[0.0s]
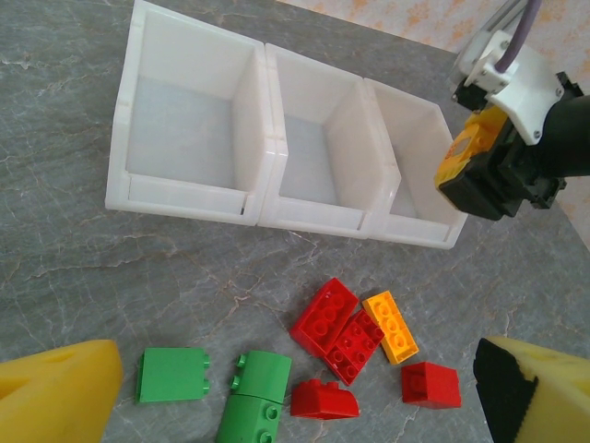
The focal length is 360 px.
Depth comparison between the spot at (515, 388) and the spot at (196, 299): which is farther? Between the spot at (515, 388) and the spot at (196, 299), the object deeper in the scene is the spot at (196, 299).
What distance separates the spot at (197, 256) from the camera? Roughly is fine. The distance from the camera to the spot at (197, 256) is 31 cm.
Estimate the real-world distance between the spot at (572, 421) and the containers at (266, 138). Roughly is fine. Measured in 3D, the distance from the spot at (572, 421) to the containers at (266, 138) is 27 cm.
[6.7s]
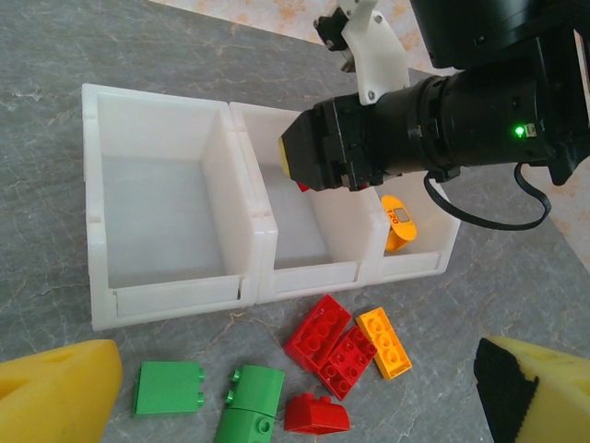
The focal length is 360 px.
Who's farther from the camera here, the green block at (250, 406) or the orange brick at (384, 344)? Of the green block at (250, 406) and the orange brick at (384, 344), the more distant from the viewpoint is the orange brick.
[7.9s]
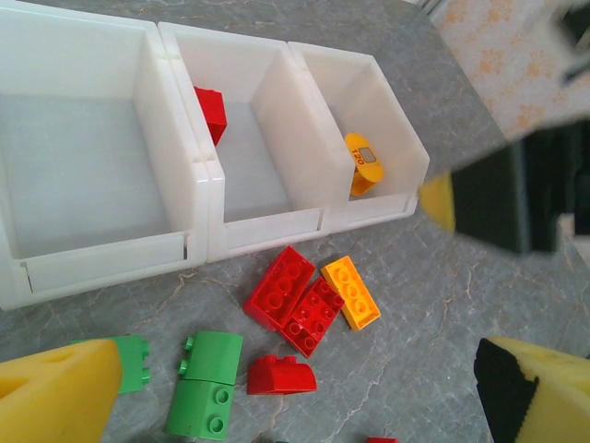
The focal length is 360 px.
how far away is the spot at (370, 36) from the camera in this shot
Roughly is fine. The distance between the lens and the spot at (370, 36) is 60 cm.
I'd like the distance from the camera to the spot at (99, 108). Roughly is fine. From the lens, the spot at (99, 108) is about 31 cm away.
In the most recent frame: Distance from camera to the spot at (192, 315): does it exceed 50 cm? No.
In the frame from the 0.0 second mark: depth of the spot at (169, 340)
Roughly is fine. Relative to the camera, the spot at (169, 340) sits at a depth of 27 cm.
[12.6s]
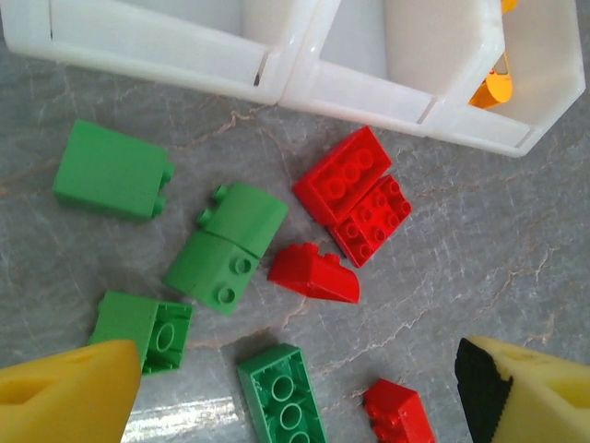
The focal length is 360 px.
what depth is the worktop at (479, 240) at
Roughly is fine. Looking through the camera, the worktop at (479, 240) is about 32 cm away.
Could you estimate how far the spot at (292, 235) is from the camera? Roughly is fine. Looking through the camera, the spot at (292, 235) is about 23 cm away.
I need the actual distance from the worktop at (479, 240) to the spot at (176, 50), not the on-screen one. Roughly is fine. distance from the worktop at (479, 240) to the spot at (176, 50) is roughly 28 cm
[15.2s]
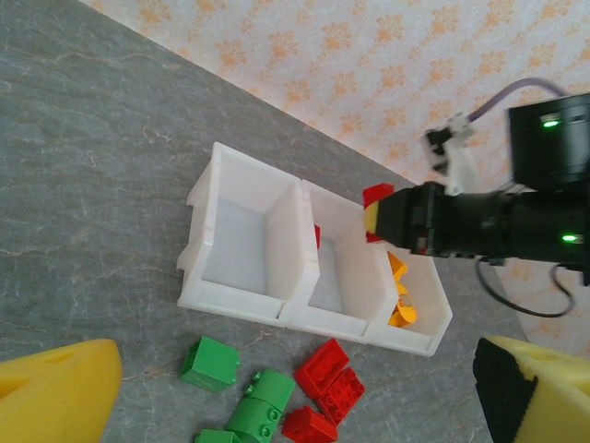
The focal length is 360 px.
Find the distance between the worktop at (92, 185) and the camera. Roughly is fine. The range from the camera to the worktop at (92, 185) is 38 cm.
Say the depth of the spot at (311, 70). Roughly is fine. The spot at (311, 70) is at a depth of 68 cm.
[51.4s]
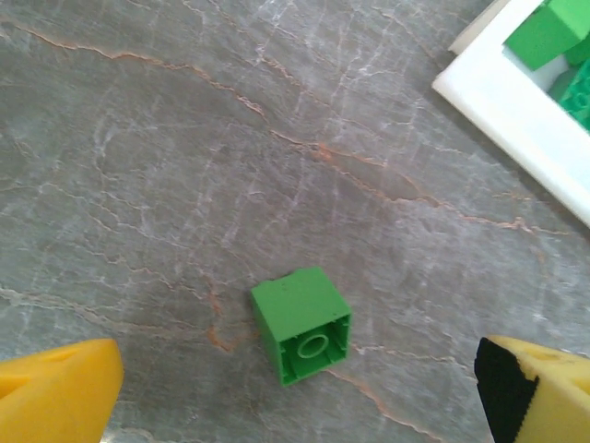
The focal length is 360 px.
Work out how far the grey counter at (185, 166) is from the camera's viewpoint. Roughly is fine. From where the picture was taken, the grey counter at (185, 166) is about 16 cm away.
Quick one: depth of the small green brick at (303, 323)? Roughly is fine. The distance from the camera to the small green brick at (303, 323) is 14 cm.
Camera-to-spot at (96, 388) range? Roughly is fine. Measured from the camera, the spot at (96, 388) is 9 cm away.
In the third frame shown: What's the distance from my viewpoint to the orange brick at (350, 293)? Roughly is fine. The scene depth at the orange brick at (350, 293) is 34 cm.
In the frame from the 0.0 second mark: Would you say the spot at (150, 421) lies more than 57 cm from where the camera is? No.
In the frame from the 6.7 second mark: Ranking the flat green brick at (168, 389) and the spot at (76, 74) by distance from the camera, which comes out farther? Depth comparison of the flat green brick at (168, 389) and the spot at (76, 74): the farther is the spot at (76, 74).
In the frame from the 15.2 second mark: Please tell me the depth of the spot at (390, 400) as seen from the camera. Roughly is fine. Seen from the camera, the spot at (390, 400) lies at a depth of 45 cm.
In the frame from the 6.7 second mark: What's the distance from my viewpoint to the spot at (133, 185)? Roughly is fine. Along the camera's viewing axis, the spot at (133, 185) is 34 cm out.
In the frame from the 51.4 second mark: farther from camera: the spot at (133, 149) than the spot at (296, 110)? No.
